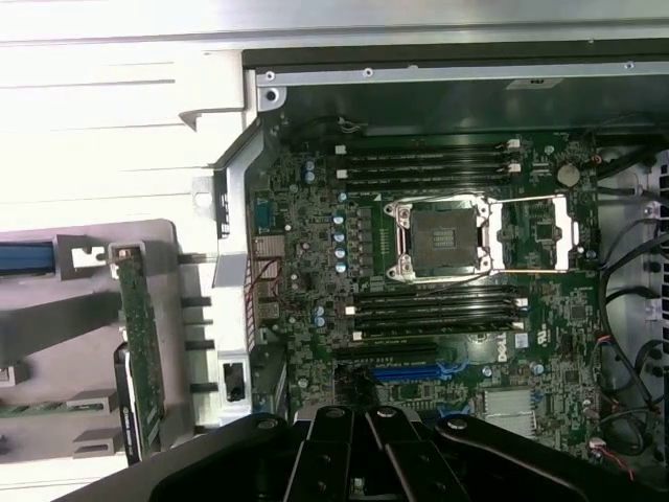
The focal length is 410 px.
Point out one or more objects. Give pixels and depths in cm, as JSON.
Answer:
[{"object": "gpu", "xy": [142, 350], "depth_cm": 31.9}, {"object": "CPU socket", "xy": [439, 238], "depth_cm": 36.0}, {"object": "motherboard", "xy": [439, 293], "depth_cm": 36.1}]

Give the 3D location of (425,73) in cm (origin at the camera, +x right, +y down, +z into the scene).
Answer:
(4.8, -9.4, 21.2)

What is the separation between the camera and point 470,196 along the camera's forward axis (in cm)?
35.9

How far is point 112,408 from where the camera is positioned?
35.5 centimetres

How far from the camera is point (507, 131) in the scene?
0.357 m

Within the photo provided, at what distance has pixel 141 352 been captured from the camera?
12.41 inches

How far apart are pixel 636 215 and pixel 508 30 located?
0.207m

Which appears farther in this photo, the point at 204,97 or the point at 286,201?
the point at 286,201

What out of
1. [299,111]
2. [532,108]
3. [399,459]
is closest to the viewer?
[399,459]

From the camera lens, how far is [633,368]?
348 mm

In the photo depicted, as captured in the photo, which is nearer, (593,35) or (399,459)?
(399,459)

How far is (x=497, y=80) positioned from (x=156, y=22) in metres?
0.313

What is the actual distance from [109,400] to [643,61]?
1.453 feet

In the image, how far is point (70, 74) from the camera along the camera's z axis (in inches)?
14.51

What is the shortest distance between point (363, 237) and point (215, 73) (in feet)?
0.623

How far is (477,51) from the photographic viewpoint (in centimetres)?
21.1

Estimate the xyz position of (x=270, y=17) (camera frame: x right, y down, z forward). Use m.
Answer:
(-0.057, -0.215, 0.368)

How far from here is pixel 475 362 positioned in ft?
1.202
